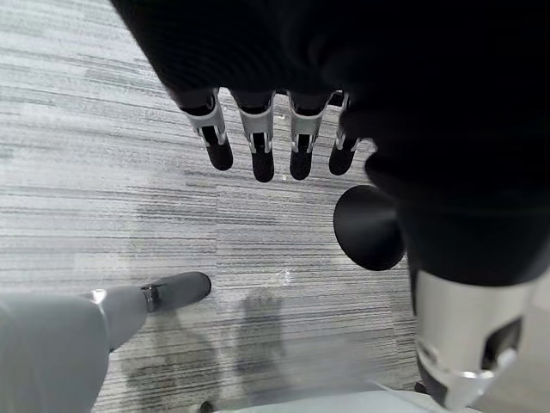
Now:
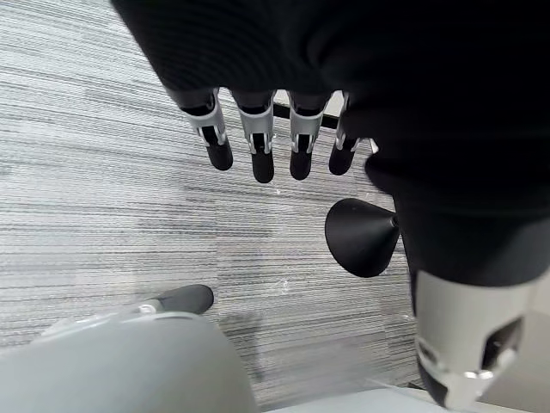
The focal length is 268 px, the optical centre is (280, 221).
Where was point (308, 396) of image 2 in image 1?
[306, 390]
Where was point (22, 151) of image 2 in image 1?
[23, 134]
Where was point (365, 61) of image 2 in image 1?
on the gripper
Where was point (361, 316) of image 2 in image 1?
[368, 311]
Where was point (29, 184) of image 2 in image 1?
[30, 167]
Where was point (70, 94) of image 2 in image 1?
[70, 75]
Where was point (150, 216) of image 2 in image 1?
[149, 201]
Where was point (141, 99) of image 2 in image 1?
[142, 79]
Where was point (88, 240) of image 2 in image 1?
[87, 224]
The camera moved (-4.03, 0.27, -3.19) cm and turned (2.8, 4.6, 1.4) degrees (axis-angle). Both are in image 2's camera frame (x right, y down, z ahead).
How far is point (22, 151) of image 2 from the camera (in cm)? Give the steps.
Match in image 1: (23, 134)
Lens distortion: small
Corrected for the turn = (23, 134) rotated by (-2.8, -4.6, -1.4) degrees = (-20, 148)
Shift in x = -20 - 22 = -42 px
Pixels from centre = -20 - 280 = -300 px
Depth = (focal length * move right - pixels from centre * move ahead) / shift = (268 * (-4.03) - (-300) * (-3.19)) / (-42) = (-1080.04 - 957) / (-42) = -2037.04 / (-42) = 48.5 cm
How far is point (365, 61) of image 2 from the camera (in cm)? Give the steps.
Match in image 1: it moves with the camera, so can't triangulate
Depth by eye: about 5.5 cm
